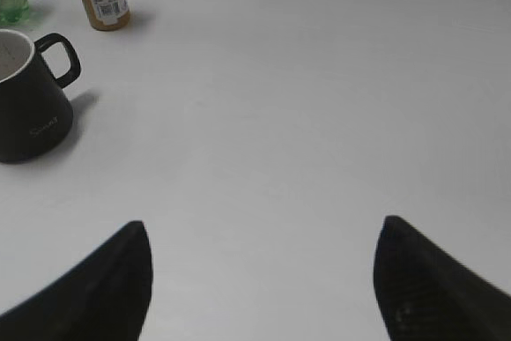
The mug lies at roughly 37.0 cm from the camera.
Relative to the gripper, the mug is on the left.
